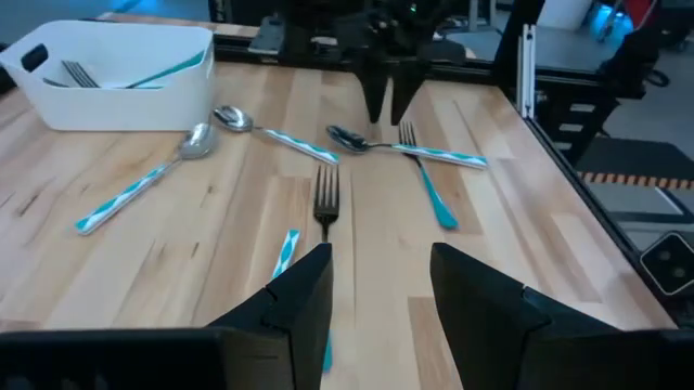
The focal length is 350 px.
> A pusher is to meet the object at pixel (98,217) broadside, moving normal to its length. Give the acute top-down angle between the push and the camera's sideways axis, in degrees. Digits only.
17
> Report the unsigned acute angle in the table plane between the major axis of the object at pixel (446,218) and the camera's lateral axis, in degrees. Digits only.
76
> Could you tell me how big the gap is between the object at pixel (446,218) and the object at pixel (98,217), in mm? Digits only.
272
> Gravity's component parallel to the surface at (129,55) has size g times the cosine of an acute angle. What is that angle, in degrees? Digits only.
16
